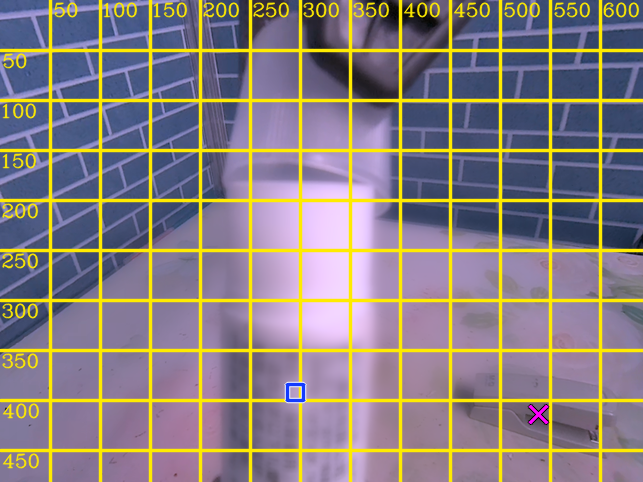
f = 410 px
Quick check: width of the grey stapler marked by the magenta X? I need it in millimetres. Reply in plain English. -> I'd estimate 50 mm.
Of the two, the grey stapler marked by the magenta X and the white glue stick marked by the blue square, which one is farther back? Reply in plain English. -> Probably the grey stapler.
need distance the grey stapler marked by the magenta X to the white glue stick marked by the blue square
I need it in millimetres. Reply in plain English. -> About 371 mm.
